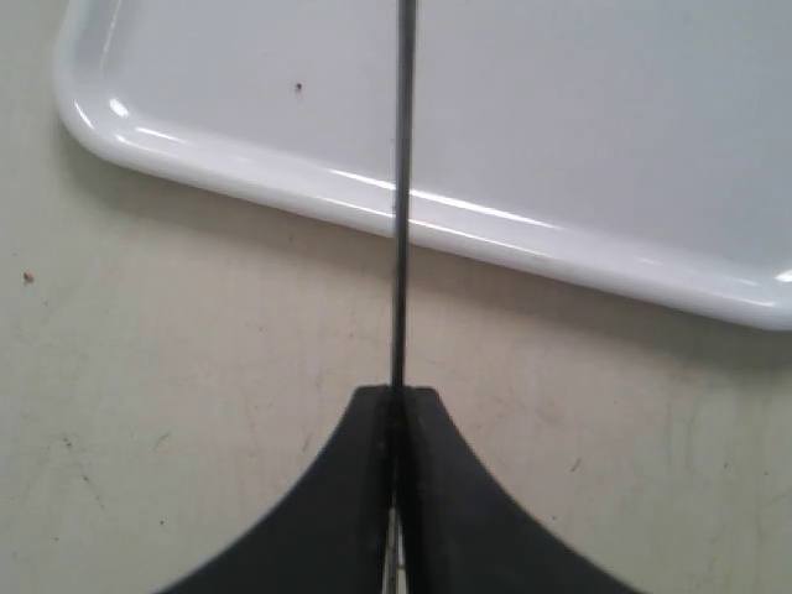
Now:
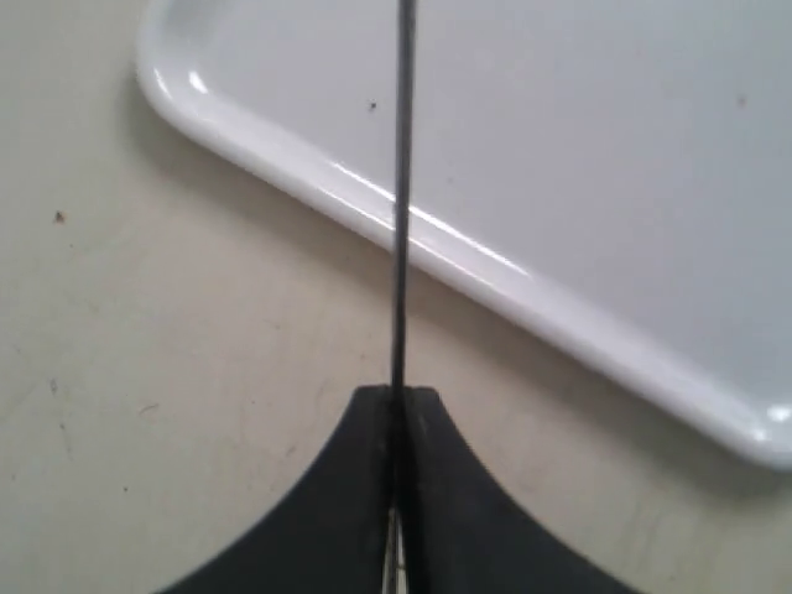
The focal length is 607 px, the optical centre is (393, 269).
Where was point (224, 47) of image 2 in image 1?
[135, 68]
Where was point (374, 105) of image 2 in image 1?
[299, 87]
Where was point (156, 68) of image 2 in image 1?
[76, 103]
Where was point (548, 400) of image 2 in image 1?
[549, 326]
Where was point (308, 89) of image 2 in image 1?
[228, 86]
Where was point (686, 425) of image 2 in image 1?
[696, 314]
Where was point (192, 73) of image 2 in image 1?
[112, 101]
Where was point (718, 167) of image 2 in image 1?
[663, 44]
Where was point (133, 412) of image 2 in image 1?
[147, 446]
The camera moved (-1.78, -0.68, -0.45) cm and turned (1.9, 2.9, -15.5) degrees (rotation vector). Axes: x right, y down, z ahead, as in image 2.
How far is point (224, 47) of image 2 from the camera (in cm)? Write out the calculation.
Match in image 1: (135, 68)
Lens distortion: small
Corrected for the turn = (135, 68) rotated by (-1.9, -2.9, 15.5) degrees = (163, 20)
Shift in x = 163 − 224 = -61 px
Pixels from centre = 163 − 393 = -230 px
Depth = (focal length × move right − pixels from centre × move ahead) / shift = (607 × (-1.78) − (-230) × (-0.45)) / (-61) = (-1080.46 − 103.5) / (-61) = -1183.96 / (-61) = 19.4 cm
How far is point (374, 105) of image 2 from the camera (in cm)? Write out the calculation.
Match in image 1: (299, 87)
Lens distortion: small
Corrected for the turn = (299, 87) rotated by (-1.9, -2.9, 15.5) degrees = (318, 85)
Shift in x = 318 − 374 = -56 px
Pixels from centre = 318 − 393 = -75 px
Depth = (focal length × move right − pixels from centre × move ahead) / shift = (607 × (-1.78) − (-75) × (-0.45)) / (-56) = (-1080.46 − 33.75) / (-56) = -1114.21 / (-56) = 19.9 cm
